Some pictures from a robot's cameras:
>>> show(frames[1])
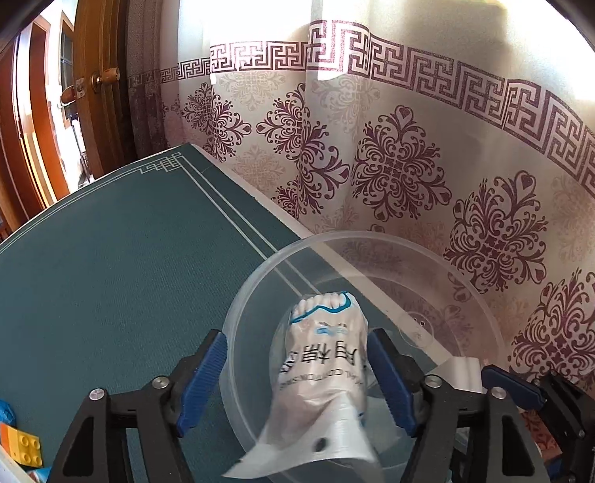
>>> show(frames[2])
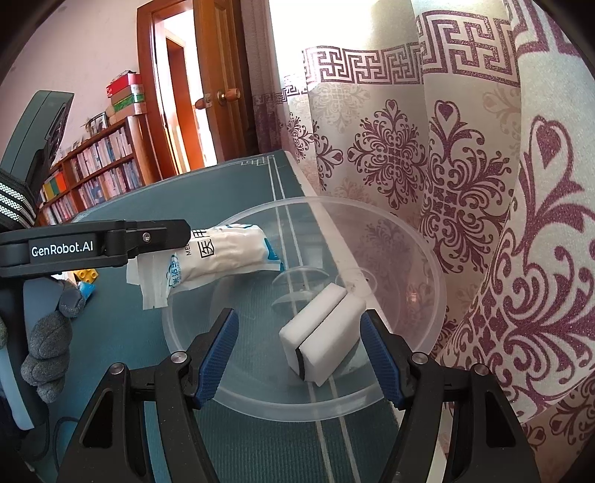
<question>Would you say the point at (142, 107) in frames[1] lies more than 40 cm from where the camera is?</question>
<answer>Yep</answer>
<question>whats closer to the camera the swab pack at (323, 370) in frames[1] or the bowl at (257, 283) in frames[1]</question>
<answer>swab pack</answer>
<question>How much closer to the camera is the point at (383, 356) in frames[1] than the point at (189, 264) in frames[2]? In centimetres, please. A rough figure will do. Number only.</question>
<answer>6</answer>
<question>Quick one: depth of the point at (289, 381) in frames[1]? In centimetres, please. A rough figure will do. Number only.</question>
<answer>9</answer>
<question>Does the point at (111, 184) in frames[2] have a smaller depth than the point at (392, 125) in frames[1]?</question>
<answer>Nope</answer>
